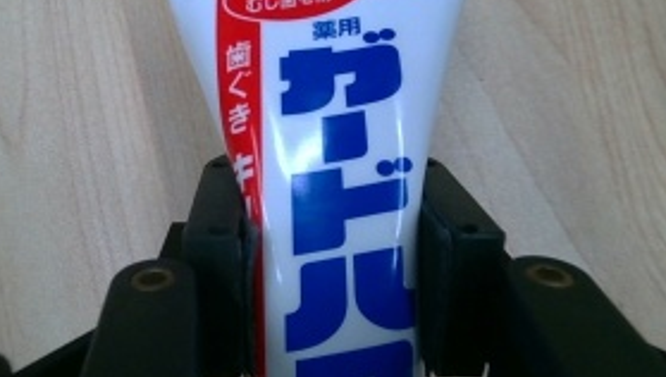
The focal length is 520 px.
Seen from the camera, the toothpaste tube at 333,130 lies at a depth of 77 mm.
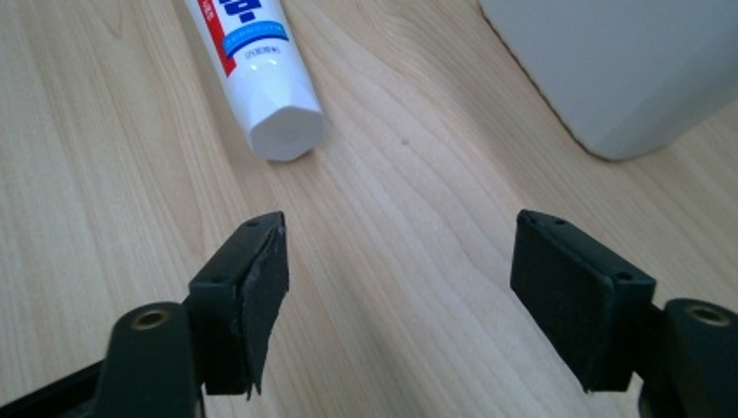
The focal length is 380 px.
Seen from the camera, the light grey rectangular container at 629,60 lies at a depth of 163 mm.
